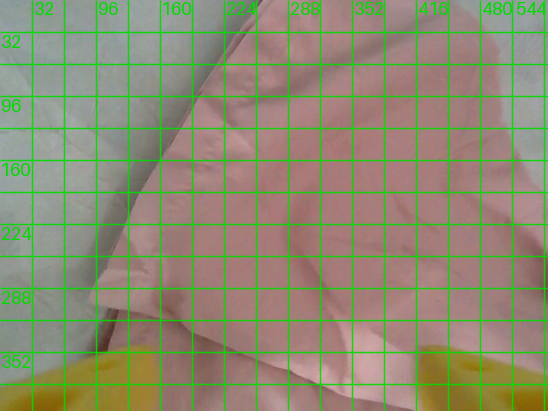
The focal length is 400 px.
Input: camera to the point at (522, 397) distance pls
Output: about 0.069 m
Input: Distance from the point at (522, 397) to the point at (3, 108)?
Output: about 0.202 m
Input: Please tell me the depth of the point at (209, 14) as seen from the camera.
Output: about 0.230 m
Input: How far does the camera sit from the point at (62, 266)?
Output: about 0.179 m
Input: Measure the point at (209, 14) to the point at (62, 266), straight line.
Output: about 0.156 m
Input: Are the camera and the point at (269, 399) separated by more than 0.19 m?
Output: yes
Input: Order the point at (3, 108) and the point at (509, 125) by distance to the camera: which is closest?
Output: the point at (3, 108)
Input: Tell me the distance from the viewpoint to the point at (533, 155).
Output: about 0.480 m
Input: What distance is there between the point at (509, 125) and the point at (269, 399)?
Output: about 0.398 m
